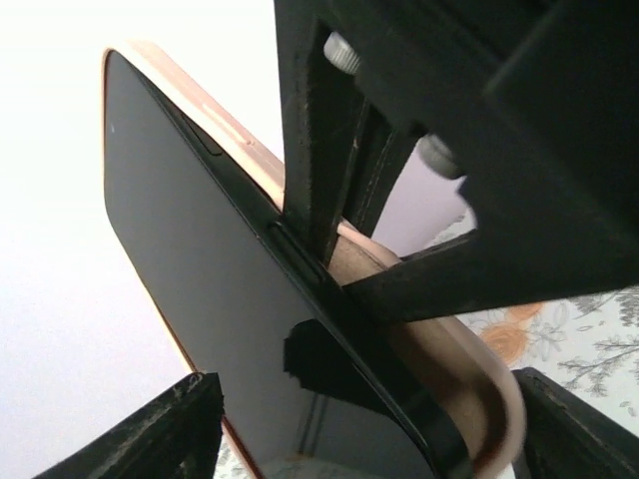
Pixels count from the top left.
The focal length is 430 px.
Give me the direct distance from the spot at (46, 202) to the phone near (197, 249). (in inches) 11.3
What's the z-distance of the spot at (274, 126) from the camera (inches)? 15.0
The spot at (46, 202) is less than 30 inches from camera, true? yes
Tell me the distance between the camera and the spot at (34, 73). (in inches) 12.4
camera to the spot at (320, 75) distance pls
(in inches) 2.7
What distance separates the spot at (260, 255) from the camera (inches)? 3.7
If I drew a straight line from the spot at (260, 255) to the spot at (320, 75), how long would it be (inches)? 1.6
